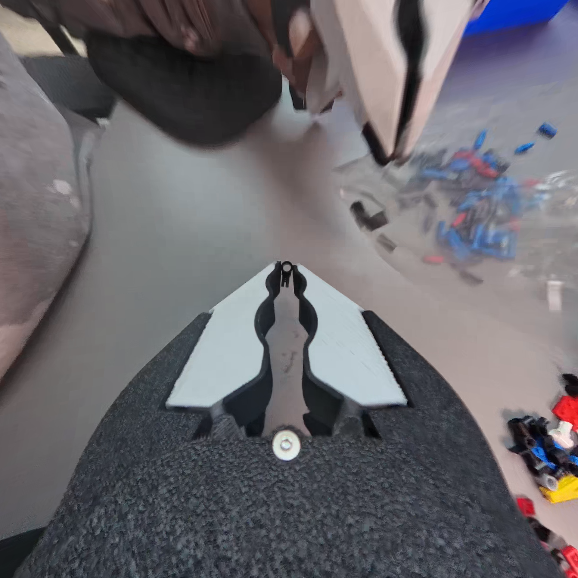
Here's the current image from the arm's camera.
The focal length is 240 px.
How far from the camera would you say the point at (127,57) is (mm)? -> 217 mm
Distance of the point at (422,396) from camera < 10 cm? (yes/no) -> Yes
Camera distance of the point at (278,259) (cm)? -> 19.2 cm
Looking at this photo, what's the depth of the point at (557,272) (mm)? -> 197 mm
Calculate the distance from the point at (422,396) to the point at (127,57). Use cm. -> 33.4 cm
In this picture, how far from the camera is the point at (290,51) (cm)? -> 11.6 cm
